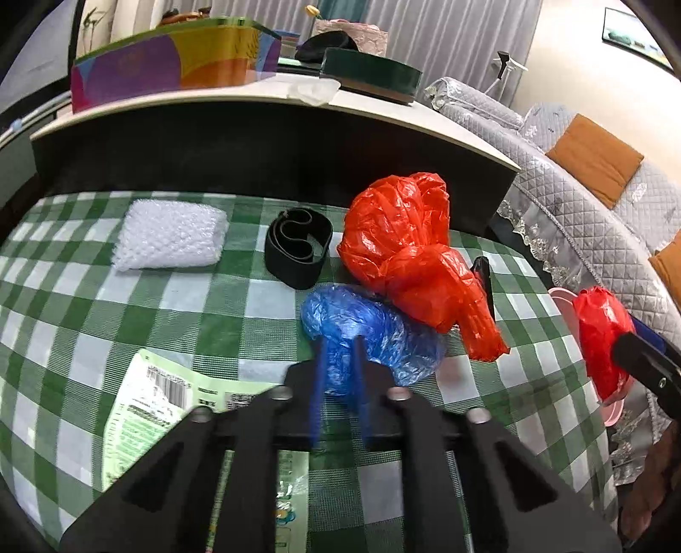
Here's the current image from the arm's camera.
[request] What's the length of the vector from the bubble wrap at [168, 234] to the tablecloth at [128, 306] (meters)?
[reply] 0.056
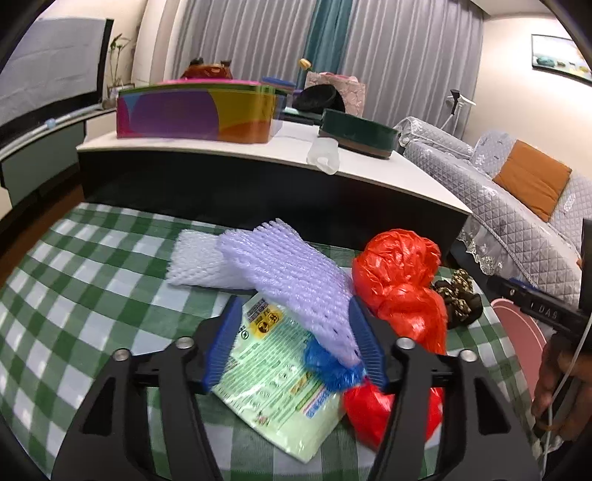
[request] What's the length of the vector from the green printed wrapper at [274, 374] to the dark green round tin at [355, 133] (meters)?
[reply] 0.342
